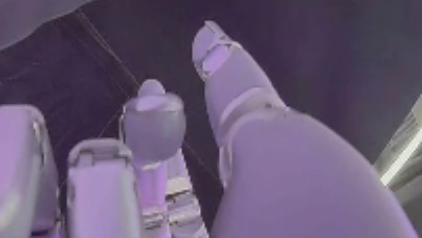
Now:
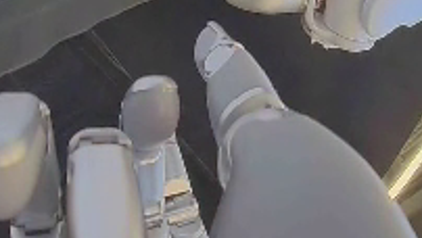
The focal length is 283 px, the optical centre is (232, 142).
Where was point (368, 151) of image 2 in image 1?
[362, 143]
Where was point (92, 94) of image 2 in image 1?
[82, 79]
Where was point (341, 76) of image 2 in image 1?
[330, 64]
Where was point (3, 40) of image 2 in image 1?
out of view
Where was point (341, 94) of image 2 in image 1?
[329, 83]
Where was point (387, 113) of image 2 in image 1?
[375, 104]
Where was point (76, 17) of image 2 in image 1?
[58, 0]
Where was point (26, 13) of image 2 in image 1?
out of view
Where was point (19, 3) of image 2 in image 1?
out of view
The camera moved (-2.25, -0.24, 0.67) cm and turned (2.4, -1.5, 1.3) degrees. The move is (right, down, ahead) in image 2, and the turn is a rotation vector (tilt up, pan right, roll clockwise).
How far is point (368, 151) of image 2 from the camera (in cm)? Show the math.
In image 1: (362, 143)
Lens distortion: too large to triangulate
Depth by eye ≈ 124.3 cm
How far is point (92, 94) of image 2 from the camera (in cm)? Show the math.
In image 1: (82, 79)
Lens distortion: too large to triangulate
Depth by eye ≈ 88.1 cm
